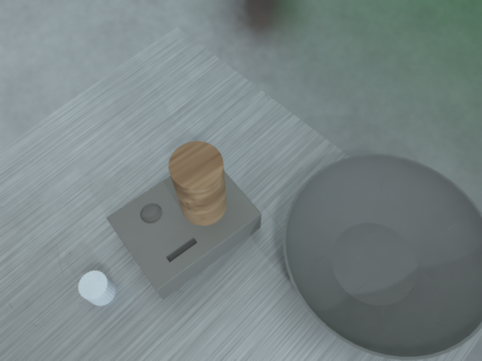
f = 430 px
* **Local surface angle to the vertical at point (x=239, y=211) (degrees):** 90 deg
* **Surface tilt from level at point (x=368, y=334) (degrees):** 43 deg
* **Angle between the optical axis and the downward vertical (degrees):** 27 deg
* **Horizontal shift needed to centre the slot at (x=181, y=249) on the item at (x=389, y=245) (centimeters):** 13cm
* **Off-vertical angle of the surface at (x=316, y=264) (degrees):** 54 deg
